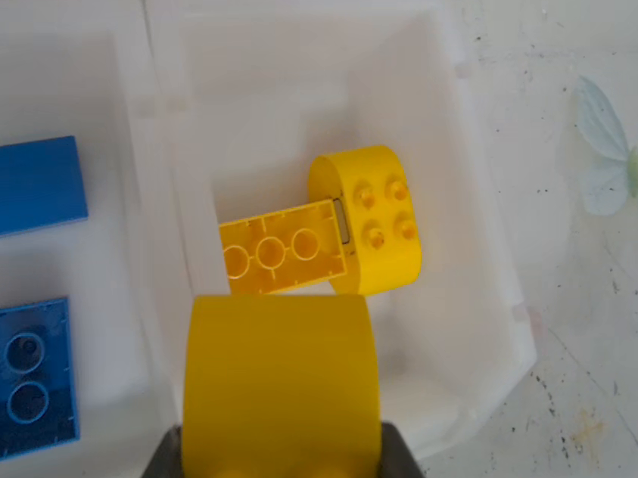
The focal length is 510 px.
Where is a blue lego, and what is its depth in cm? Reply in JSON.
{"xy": [24, 180], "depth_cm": 19.7}
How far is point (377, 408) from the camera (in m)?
0.08
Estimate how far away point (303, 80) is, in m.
0.26
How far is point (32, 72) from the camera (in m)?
0.17
